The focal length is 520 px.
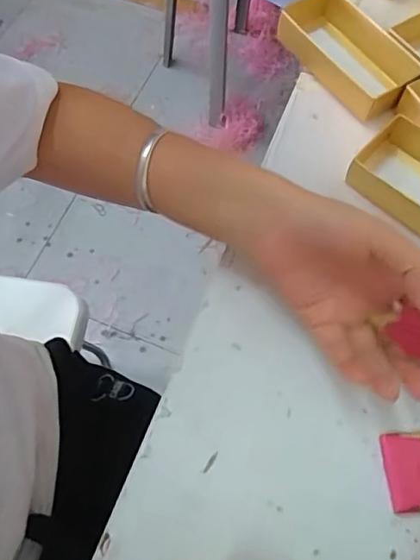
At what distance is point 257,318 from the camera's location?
1.117 ft

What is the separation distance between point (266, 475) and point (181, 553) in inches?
2.37

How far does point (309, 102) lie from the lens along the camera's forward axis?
16.02 inches

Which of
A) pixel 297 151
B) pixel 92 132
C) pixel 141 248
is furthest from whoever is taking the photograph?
pixel 141 248

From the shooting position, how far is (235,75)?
137.3 cm

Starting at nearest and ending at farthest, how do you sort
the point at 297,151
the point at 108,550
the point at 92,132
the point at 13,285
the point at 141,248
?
the point at 108,550 < the point at 92,132 < the point at 297,151 < the point at 13,285 < the point at 141,248

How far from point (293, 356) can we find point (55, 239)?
0.937 m

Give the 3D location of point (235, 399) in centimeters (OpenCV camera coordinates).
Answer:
(1.5, 7.0, 32.4)

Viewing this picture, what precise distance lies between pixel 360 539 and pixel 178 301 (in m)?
0.823

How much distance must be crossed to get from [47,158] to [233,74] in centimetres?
114.3

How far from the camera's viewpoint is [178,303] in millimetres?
1102

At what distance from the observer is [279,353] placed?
1.092ft

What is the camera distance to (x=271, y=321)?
1.113 feet

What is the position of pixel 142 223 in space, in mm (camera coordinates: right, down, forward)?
(-151, -129, 1145)

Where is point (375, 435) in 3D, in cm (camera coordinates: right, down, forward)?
(9.6, 8.9, 31.7)

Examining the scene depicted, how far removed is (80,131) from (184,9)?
1.334 metres

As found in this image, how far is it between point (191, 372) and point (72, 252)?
88.2cm

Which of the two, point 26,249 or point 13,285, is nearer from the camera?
point 13,285

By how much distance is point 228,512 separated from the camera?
302 mm

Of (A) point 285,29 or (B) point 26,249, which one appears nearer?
(A) point 285,29

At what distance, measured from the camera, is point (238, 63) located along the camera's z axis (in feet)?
4.462

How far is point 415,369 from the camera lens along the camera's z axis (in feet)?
1.028

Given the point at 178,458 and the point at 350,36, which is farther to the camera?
the point at 350,36
